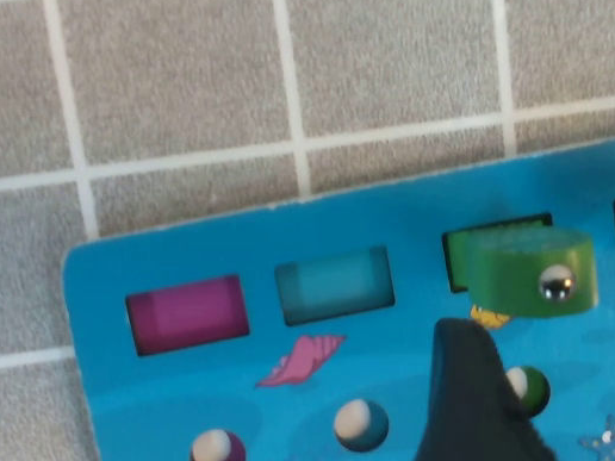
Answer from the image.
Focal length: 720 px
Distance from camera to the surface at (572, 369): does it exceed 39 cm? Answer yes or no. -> no
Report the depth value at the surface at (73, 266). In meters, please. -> about 0.158 m
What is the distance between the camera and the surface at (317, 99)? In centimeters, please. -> about 16.1 cm
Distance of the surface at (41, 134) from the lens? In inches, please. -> about 6.3 in
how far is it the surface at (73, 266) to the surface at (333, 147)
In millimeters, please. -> about 62 mm
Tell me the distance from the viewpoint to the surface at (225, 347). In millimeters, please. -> about 162 mm
